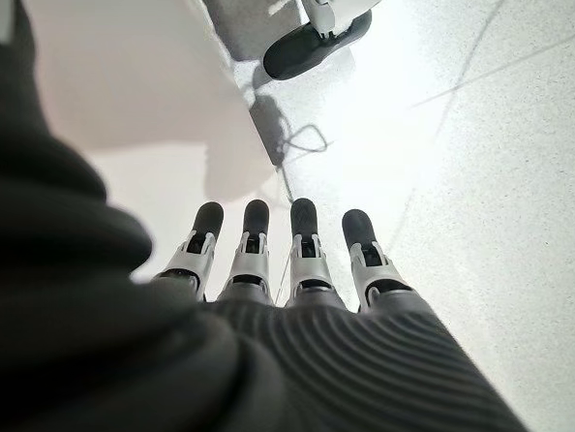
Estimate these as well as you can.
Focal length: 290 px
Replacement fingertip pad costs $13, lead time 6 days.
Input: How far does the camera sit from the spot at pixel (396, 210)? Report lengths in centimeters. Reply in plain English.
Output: It's about 55.6 cm away.
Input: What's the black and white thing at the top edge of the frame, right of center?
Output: A robot part with a black rounded end, maybe a foot
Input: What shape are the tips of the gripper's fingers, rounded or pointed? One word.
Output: Rounded
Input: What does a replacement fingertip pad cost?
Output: $13
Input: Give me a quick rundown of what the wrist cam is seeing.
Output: The camera looks past a black ribbed palm and a row of robot fingers toward a bright, pale speckled surface. A large whitish area fills the upper left, and a thin looped line or cord shows near the middle. Another black and white robotic part pokes in from the top.
